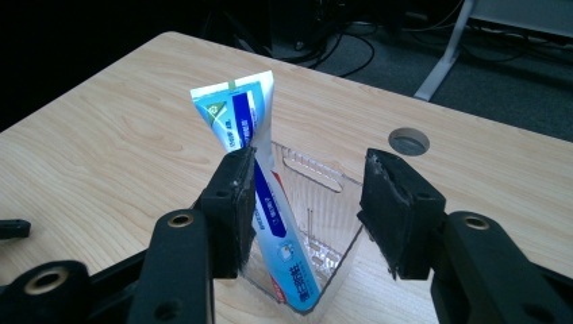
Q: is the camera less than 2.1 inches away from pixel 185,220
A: no
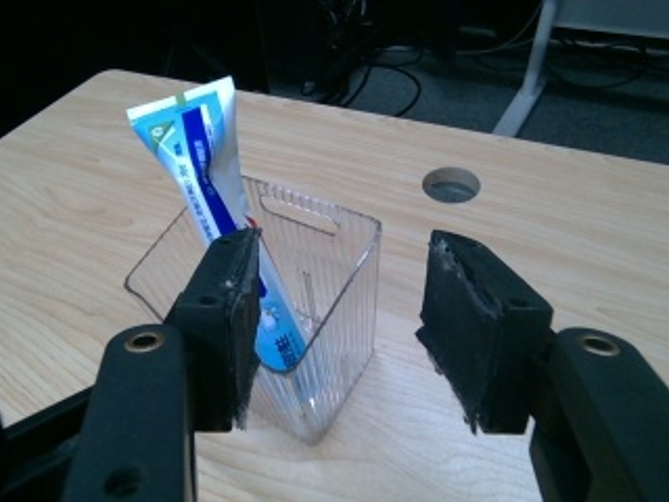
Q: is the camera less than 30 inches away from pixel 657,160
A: no
